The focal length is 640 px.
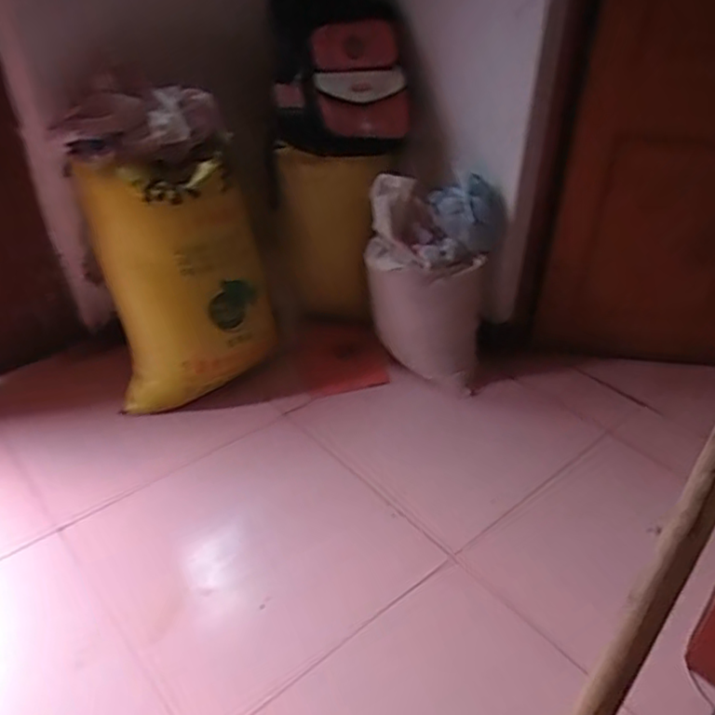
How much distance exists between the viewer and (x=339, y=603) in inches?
48.81

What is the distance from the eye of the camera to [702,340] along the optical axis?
1.795 metres

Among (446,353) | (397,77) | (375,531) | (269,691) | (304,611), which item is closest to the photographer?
(269,691)

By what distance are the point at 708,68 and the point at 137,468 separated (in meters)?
1.569

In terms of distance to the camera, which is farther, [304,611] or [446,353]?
[446,353]

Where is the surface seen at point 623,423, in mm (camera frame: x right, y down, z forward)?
(665, 164, 1610)

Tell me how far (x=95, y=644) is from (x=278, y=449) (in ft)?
1.821

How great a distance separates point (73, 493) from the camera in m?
1.403

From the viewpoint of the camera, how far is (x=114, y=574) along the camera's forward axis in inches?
50.42

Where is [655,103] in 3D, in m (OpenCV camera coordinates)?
(0.685, -0.583, 1.478)

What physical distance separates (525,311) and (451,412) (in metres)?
0.355

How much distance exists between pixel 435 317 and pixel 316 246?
1.314 feet

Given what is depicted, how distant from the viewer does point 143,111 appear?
135.2 cm

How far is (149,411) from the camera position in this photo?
1634 mm

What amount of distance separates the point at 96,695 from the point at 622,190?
159.1 centimetres

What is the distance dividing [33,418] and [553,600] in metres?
1.306

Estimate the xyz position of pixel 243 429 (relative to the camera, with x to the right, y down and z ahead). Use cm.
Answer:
(-28.2, 17.8, 158.9)

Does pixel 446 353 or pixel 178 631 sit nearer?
pixel 178 631

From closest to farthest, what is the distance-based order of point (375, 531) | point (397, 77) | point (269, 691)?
point (269, 691) < point (375, 531) < point (397, 77)

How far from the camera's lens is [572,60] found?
1411 millimetres

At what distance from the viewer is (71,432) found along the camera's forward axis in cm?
159.4

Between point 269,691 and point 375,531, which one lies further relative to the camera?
point 375,531

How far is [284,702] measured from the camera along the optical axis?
1.102 meters
